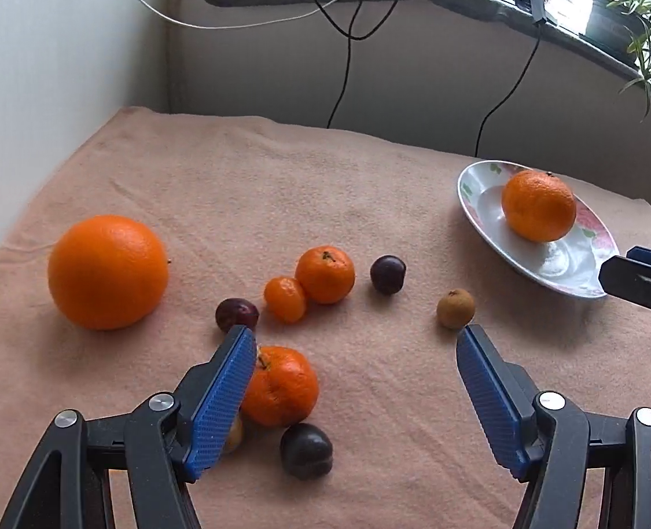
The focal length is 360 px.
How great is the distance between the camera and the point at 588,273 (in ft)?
0.849

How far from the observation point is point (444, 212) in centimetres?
30.6

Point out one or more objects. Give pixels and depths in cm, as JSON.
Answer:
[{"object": "mandarin", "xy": [283, 386], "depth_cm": 15.3}, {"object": "counter", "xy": [364, 518], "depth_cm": 13.8}]

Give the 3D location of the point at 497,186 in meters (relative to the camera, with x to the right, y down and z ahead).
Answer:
(0.172, -0.077, 0.320)

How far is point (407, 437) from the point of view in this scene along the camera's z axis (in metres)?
0.171

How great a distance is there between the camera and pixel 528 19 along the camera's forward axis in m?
0.364

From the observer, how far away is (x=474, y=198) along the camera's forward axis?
295 millimetres

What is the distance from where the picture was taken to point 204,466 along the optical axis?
7.2 centimetres

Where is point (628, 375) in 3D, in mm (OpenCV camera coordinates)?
(239, 97, 199)

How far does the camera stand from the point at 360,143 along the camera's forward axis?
14.32 inches

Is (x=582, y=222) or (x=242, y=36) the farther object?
(x=242, y=36)

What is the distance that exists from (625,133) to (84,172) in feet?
2.789

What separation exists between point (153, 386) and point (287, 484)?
0.086 metres

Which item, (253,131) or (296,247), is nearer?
(296,247)

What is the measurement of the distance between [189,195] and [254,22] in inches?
11.84

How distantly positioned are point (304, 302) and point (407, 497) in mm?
125

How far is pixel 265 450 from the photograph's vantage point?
15.8cm

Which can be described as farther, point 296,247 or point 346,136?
point 346,136
